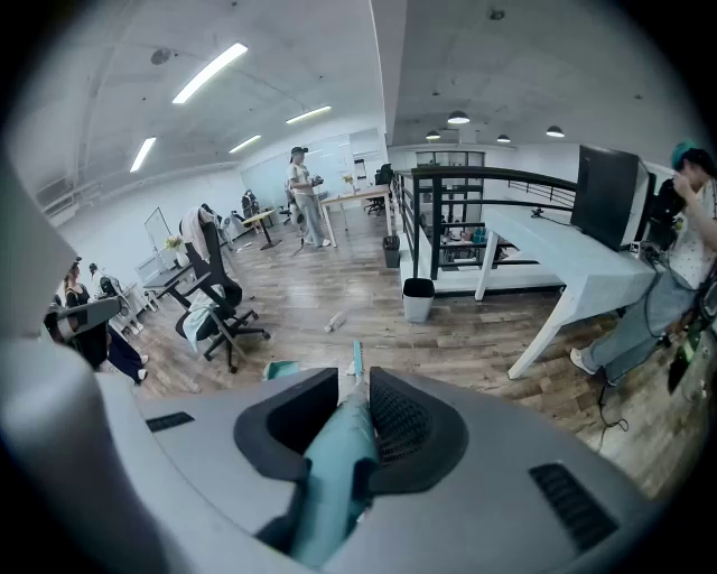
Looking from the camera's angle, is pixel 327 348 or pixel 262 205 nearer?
pixel 327 348

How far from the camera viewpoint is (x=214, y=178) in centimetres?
423.7

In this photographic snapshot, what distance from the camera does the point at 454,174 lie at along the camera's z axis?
0.914 metres

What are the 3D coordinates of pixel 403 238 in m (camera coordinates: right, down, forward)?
(0.672, -0.680, 2.334)

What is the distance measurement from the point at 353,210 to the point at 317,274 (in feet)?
12.376

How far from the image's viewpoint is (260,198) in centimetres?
556.6

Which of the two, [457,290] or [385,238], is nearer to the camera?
[457,290]

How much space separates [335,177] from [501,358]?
5.868 metres

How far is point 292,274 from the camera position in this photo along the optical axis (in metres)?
2.260

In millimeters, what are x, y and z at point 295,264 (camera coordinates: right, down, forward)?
(-961, -335, 2532)

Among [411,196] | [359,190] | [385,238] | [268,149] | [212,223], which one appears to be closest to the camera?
[212,223]

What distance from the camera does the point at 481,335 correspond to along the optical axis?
40.03 inches

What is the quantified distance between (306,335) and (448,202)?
149.9 centimetres

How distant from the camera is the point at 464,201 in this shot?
1.033 metres

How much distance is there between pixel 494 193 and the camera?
5324 millimetres

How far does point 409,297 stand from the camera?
110.4cm

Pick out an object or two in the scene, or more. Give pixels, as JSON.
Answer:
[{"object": "teal broom handle", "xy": [336, 477]}]

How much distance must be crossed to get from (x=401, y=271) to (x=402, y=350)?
0.861 metres
